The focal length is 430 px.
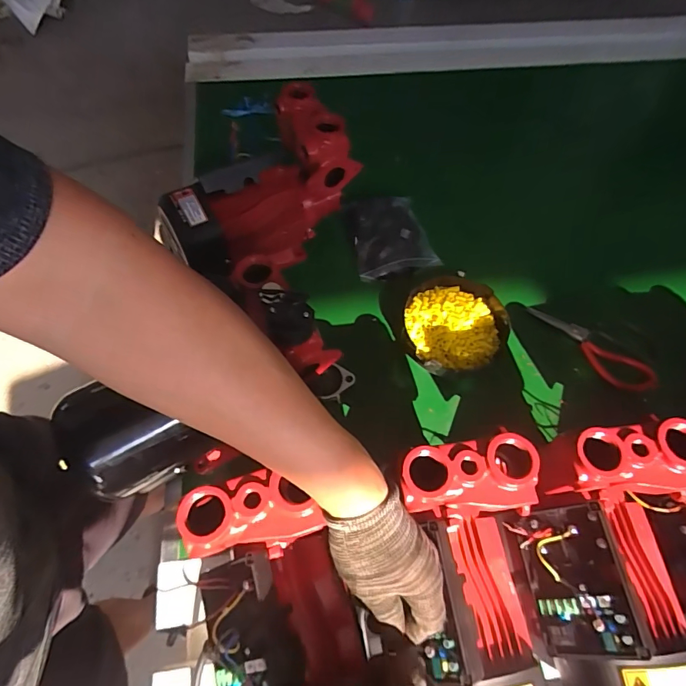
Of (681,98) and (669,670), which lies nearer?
(669,670)

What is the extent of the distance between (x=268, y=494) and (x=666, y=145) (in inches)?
39.03

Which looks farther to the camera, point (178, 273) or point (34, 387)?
point (34, 387)

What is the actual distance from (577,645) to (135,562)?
110.6 centimetres

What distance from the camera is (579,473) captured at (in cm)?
36.5

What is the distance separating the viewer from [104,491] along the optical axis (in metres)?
0.35

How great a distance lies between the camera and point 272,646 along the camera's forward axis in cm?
38.2

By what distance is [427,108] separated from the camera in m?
0.91

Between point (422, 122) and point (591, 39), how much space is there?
13.31 inches

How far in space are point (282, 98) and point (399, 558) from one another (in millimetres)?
531

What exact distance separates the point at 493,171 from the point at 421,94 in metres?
0.23

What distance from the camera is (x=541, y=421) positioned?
574 mm

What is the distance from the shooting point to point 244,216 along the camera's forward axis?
581 millimetres

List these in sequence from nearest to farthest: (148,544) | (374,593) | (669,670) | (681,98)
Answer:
(374,593)
(669,670)
(681,98)
(148,544)

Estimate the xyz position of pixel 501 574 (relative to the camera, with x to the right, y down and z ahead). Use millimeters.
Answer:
(147, 215, 403)

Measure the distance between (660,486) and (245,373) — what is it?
1.170 feet

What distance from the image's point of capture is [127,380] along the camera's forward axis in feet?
0.86

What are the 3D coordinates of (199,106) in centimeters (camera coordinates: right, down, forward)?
(-29.8, -49.1, 90.3)

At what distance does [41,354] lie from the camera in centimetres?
125.1

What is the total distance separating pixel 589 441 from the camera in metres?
0.38

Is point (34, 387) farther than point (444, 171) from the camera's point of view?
Yes

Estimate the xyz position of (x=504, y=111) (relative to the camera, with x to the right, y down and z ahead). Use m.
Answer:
(0.339, -0.484, 0.910)

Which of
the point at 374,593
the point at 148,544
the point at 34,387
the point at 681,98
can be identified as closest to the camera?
the point at 374,593
